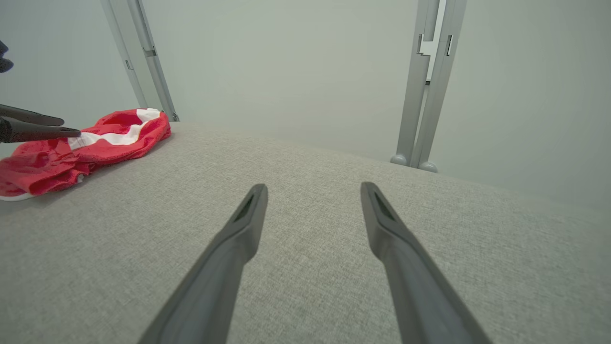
**Question:** The point at [489, 100] from the garment at pixel [95, 144], distance?
**Answer:** 0.664 m

**Question:** Is the separation between the garment at pixel [95, 144] and the camera under 0.2 m?
**Answer:** no

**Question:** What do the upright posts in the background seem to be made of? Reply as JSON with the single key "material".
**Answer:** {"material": "metal"}

**Question:** The point at [66, 151] closer than 0.1 m to the lens?
**Answer:** no

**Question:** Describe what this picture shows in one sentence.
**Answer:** Two grey gripper fingers reach over a speckled grey surface, with a crumpled red and white cloth and part of another dark gripper at the left, and pale panels with metal posts behind.

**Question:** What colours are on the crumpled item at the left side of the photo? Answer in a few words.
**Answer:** Red and white

**Question:** So how far away from us is the point at [60, 143] in this picture?
**Answer:** 0.325 m

